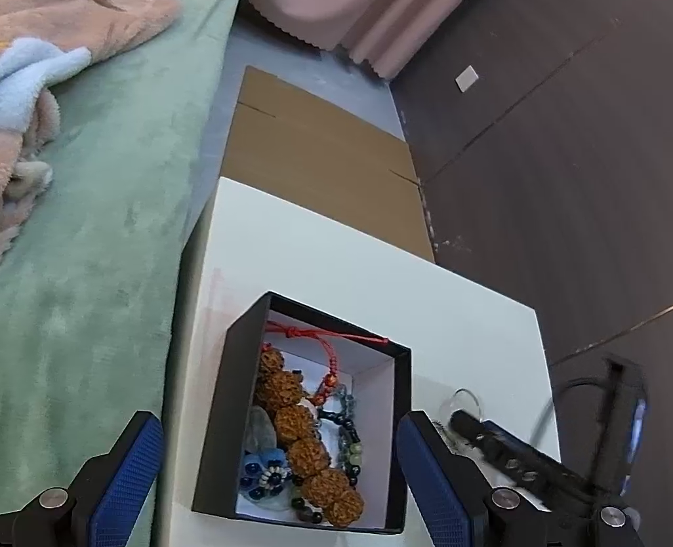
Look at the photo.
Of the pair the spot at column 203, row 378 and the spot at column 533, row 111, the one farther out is the spot at column 533, row 111.
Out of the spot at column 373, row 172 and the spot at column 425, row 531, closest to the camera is the spot at column 425, row 531.
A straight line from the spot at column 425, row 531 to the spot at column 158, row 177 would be 0.329 m long.
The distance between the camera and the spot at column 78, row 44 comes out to 0.230 m.
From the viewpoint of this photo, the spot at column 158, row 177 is 0.268 m away.
